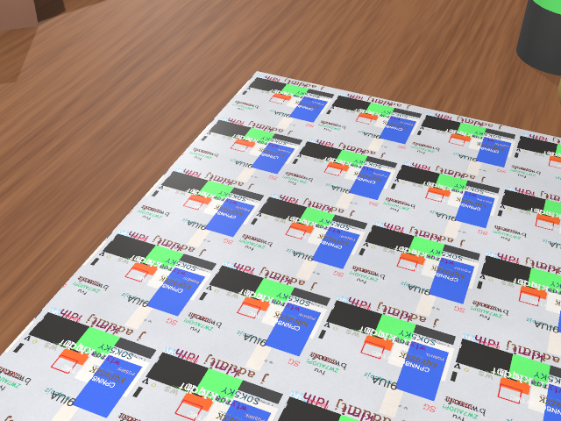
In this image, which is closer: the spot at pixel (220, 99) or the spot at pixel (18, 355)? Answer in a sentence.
Measured from the camera, the closer of the spot at pixel (220, 99) and the spot at pixel (18, 355) is the spot at pixel (18, 355).
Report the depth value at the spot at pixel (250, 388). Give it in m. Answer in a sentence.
The spot at pixel (250, 388) sits 0.284 metres from the camera.
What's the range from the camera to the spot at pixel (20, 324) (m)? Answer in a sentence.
The camera is separated from the spot at pixel (20, 324) by 0.308 metres.
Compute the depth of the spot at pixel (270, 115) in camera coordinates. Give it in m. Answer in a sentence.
Seen from the camera, the spot at pixel (270, 115) lies at a depth of 0.436 metres.
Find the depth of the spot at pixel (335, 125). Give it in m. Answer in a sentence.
The spot at pixel (335, 125) lies at roughly 0.429 metres from the camera.
